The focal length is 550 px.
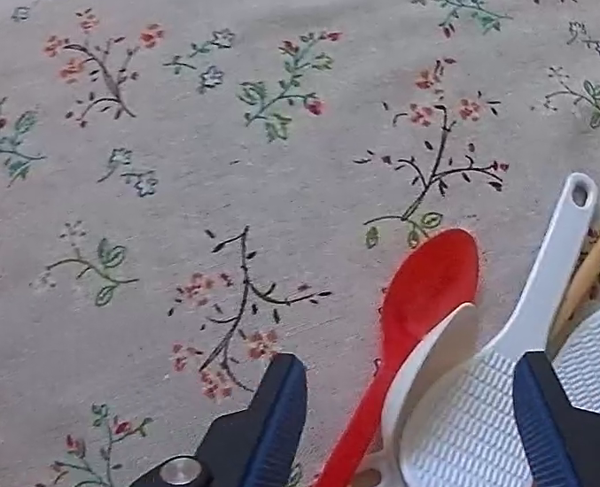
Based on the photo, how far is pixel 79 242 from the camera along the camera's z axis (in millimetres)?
185

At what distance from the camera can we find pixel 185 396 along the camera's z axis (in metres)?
0.171

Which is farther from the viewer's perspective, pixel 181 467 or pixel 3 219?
pixel 3 219

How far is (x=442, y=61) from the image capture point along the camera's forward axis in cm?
20.7

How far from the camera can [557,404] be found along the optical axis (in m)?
0.091

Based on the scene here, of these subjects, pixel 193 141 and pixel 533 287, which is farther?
pixel 193 141

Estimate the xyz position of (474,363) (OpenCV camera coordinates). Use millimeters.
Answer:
(54, 38, 162)

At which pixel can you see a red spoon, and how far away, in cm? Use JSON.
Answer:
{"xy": [411, 311], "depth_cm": 17.3}

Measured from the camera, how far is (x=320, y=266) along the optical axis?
0.184 meters

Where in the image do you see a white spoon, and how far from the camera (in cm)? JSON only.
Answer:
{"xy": [420, 378], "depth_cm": 15.0}

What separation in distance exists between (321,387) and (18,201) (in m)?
0.131

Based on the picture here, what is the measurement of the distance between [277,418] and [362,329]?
3.33 inches

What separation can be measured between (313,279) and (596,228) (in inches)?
4.34

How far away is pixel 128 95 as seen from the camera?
0.202 m

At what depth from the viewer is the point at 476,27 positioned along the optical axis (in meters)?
0.213

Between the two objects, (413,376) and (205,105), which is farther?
(205,105)

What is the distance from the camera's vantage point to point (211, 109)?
0.655ft

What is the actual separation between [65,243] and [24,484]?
8.7 centimetres

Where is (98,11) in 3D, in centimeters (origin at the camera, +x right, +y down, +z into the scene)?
(-9.2, -9.8, 21.3)
